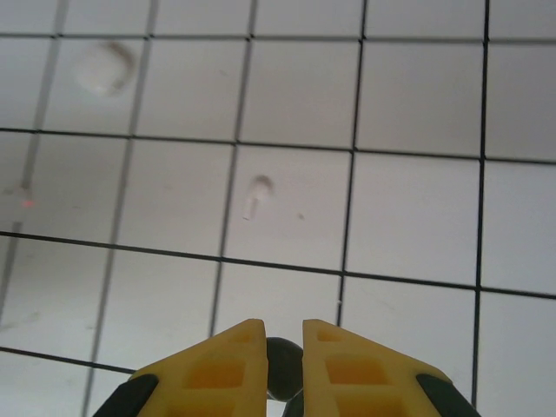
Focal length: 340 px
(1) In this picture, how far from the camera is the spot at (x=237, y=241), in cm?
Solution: About 28.4 centimeters from the camera.
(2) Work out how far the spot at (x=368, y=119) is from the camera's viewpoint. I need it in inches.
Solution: It's 11.2 inches away.
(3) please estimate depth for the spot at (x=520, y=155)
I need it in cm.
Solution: It's about 26.3 centimeters away.
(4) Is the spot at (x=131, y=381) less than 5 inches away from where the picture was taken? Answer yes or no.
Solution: Yes.
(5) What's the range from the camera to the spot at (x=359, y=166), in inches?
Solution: Approximately 11.0 inches.
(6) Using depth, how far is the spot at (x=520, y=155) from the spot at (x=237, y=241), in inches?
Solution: I get 9.1 inches.
